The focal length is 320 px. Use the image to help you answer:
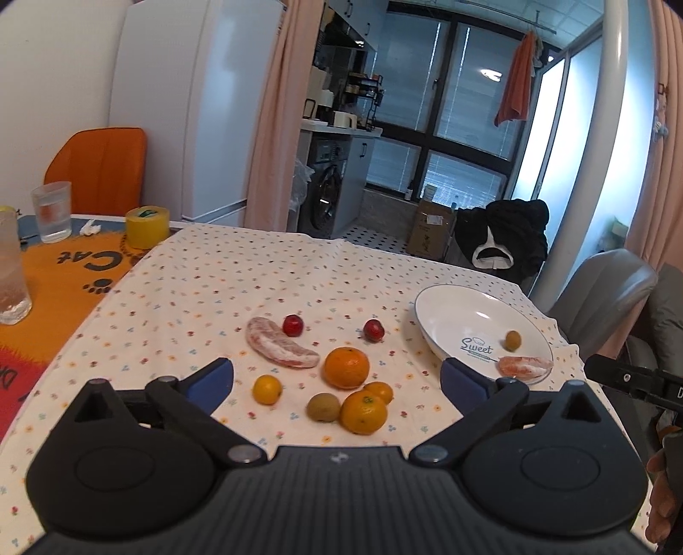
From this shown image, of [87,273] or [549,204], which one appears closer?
[87,273]

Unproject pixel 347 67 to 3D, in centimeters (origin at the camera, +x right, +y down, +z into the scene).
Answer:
(8.3, -200.0, 241.6)

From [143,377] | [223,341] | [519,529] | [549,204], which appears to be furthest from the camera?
[549,204]

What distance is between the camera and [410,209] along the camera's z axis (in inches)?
109.51

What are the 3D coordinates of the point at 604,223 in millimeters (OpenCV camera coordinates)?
(1190, -278, 1031)

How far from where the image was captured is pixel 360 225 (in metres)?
3.027

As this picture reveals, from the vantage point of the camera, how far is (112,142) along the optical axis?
2.700 feet

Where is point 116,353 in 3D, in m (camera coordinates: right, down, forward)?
(-0.226, 0.069, 0.260)

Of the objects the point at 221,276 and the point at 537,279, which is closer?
the point at 221,276

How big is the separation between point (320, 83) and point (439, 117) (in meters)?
1.400

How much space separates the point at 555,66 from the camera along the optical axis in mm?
1467

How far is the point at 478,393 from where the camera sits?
3.93 inches

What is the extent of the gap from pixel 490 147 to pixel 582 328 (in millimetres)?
2052

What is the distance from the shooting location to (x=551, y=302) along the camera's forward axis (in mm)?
1222

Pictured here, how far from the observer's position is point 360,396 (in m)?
0.258

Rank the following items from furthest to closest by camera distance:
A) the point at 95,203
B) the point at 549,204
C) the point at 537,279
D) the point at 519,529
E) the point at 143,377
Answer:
the point at 549,204
the point at 537,279
the point at 95,203
the point at 143,377
the point at 519,529

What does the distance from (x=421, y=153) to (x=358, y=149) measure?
2.358ft

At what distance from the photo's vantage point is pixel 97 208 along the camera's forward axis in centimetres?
85.1

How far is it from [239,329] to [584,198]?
1.418 metres

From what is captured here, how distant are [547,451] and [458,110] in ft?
9.862

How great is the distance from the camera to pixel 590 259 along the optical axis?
1035 millimetres

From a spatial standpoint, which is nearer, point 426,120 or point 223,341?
point 223,341

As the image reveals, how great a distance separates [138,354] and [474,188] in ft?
9.681
